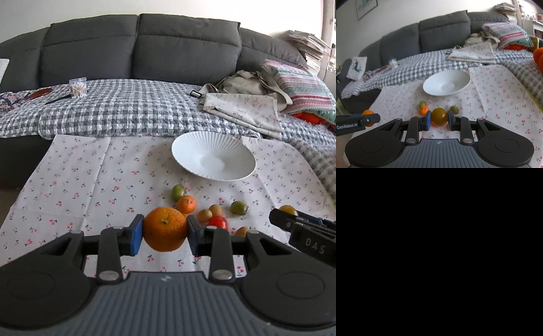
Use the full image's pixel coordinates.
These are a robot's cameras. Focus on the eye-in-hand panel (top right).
the empty white ribbed bowl at 465,77 or point 406,15 farther away: Point 406,15
the dark yellow-green tomato at 439,116 distance to camera: 12.7 cm
farther object (point 501,22 | point 475,31): Point 475,31
point 500,53 camera distance: 53.2 cm
range to point 373,38: 113.8 cm
Euclidean the dark yellow-green tomato at 439,116–the empty white ribbed bowl at 465,77: 32.9 cm
closest to lens, point 519,56 or point 452,36: Point 519,56
Euclidean distance point 475,31 to point 501,22: 32.3 cm
